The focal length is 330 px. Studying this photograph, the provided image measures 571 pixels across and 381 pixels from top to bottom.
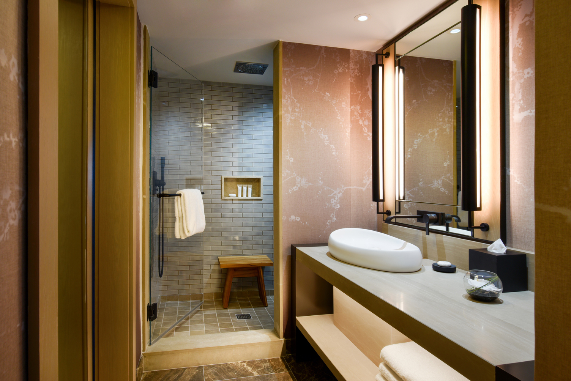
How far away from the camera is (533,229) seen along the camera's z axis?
142 cm

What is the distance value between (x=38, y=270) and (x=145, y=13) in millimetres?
2009

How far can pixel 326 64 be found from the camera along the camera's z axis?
100 inches

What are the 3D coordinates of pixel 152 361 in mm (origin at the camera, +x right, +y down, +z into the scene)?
(-897, 1154, 2230)

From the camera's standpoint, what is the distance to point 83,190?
1368 millimetres

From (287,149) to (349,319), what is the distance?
1.24 m

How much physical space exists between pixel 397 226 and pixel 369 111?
3.08ft

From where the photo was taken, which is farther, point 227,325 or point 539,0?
point 227,325

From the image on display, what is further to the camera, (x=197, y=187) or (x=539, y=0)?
(x=197, y=187)

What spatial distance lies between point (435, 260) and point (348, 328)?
673 millimetres

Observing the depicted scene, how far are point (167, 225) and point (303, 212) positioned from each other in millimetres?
1054

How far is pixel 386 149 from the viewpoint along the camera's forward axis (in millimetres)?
2484

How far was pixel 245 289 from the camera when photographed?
3.68m

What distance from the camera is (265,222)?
373 cm

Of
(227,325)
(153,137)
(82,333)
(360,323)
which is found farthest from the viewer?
(227,325)

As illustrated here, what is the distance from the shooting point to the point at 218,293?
359 cm

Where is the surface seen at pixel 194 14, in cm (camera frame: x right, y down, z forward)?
(-57, -111, 209)

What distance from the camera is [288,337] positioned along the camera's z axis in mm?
2465

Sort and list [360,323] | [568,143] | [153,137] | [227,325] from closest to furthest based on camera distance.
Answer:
[568,143] < [360,323] < [153,137] < [227,325]

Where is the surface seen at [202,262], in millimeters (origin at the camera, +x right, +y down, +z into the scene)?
(-765, 664, 3043)

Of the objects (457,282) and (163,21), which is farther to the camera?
(163,21)

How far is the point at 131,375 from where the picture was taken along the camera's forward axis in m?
1.68

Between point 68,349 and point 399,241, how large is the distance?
1.69m
